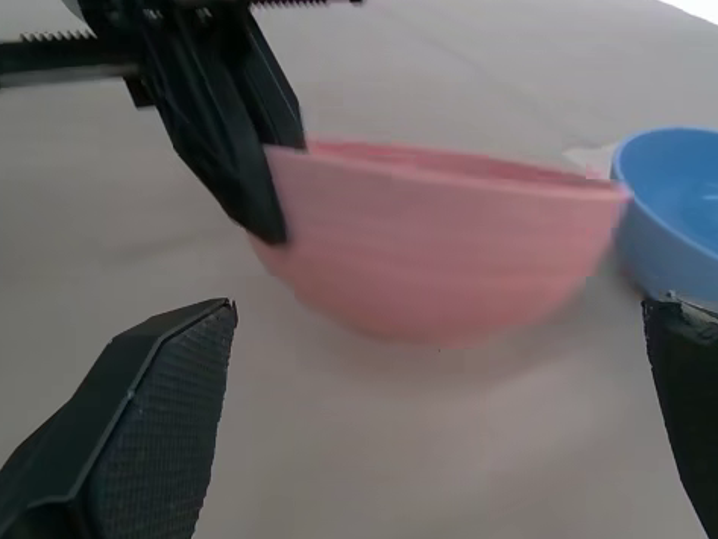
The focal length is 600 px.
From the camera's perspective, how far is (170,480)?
0.075 m

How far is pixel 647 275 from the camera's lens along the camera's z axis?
10.12 inches

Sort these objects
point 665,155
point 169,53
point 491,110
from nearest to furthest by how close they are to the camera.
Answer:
point 169,53, point 665,155, point 491,110

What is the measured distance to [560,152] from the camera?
39.9 cm

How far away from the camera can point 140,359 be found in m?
0.074

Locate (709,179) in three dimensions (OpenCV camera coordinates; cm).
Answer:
(19.5, -5.0, 32.2)

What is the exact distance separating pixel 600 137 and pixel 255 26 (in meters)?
0.321

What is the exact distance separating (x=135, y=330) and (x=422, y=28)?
526 millimetres

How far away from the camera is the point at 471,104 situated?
438 millimetres

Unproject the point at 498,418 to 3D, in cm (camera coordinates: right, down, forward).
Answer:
(5.3, 5.7, 22.8)

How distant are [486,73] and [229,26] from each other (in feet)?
1.166

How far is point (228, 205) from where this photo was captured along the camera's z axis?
0.548 ft

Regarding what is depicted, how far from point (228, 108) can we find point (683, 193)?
26.9cm

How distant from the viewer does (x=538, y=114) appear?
0.438m

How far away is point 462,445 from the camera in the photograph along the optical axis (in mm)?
216

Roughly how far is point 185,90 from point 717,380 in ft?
0.452

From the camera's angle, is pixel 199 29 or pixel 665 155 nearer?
pixel 199 29

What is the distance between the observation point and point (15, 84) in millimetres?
170

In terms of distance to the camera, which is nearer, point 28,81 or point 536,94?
point 28,81

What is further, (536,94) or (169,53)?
(536,94)

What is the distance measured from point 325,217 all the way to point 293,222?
0.011 meters

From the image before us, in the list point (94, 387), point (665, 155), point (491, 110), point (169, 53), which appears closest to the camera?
point (94, 387)

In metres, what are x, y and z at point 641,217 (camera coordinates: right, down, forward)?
(0.119, -0.022, 0.247)
